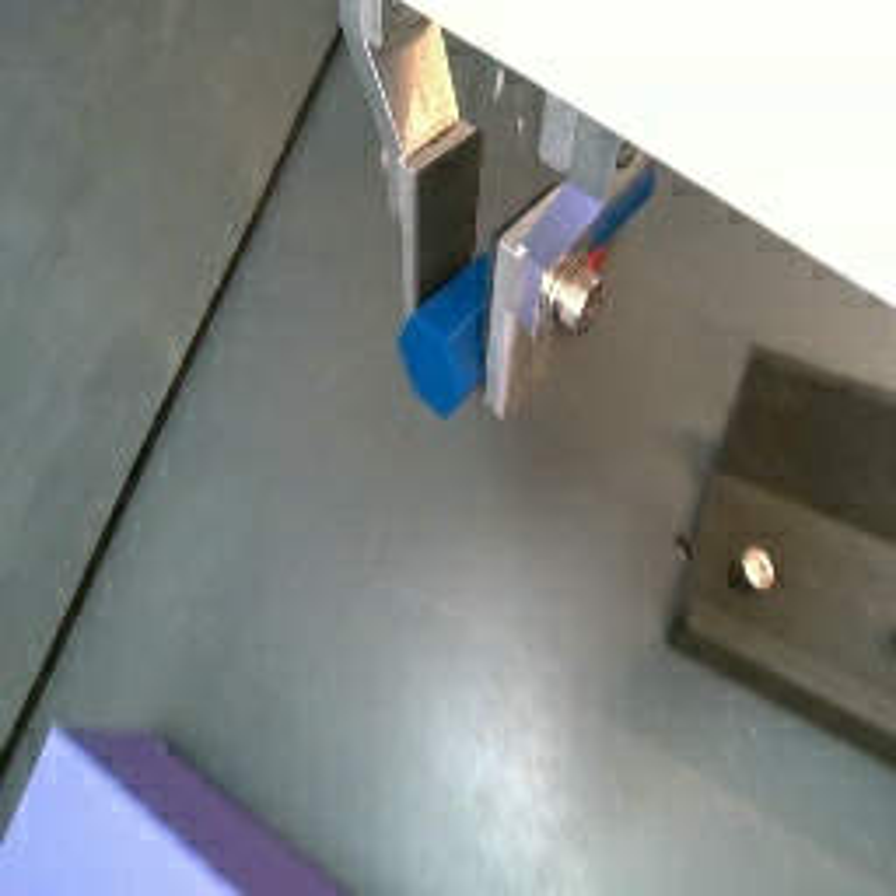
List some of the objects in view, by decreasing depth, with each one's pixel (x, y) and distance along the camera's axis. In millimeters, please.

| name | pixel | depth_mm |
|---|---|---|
| black metal block | [789, 586] | 206 |
| purple block | [99, 810] | 198 |

